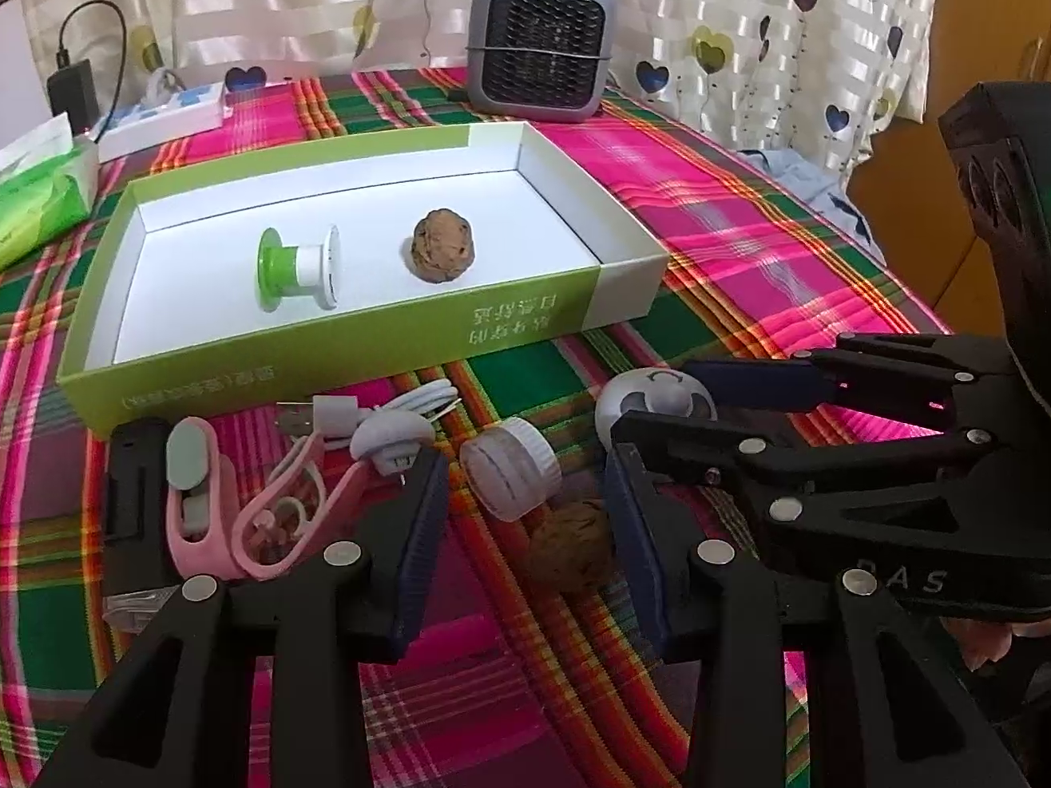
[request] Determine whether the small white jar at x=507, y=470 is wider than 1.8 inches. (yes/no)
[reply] No.
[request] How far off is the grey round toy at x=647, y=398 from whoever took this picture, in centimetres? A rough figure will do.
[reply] 15 centimetres.
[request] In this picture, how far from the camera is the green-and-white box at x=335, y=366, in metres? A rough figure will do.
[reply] 0.16 metres.
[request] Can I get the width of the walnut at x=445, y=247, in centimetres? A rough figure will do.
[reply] 3 centimetres.
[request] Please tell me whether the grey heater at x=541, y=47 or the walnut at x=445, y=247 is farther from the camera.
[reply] The grey heater.
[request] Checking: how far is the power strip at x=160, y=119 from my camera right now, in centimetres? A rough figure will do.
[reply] 30 centimetres.
